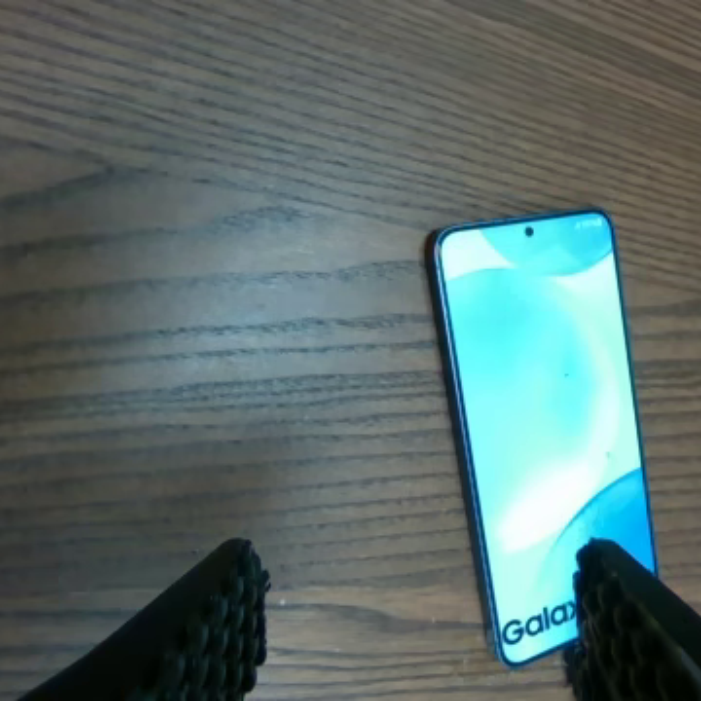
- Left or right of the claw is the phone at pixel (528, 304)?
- Easy: right.
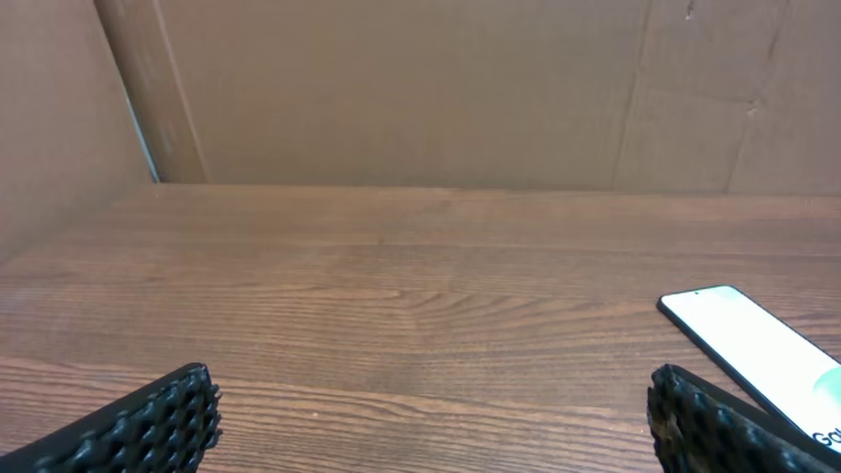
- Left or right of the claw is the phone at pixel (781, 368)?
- Easy: right.
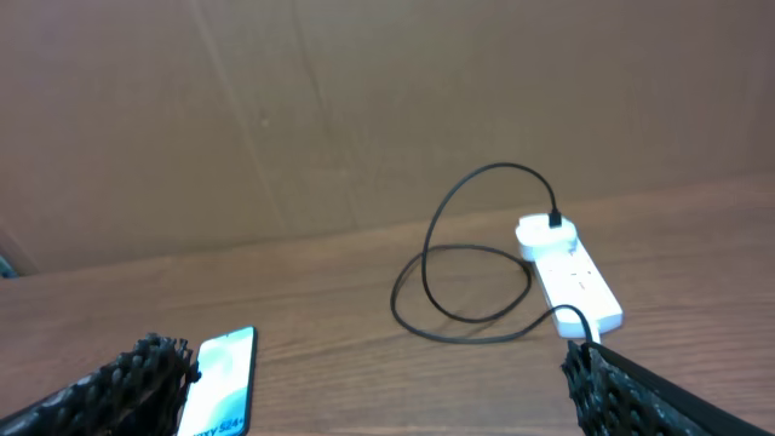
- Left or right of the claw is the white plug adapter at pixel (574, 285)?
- Easy: right.
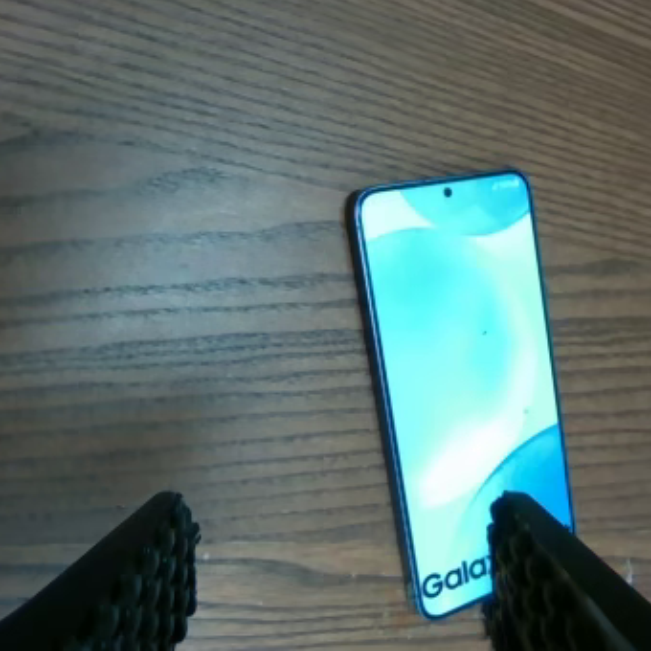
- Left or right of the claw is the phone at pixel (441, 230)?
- Easy: right.
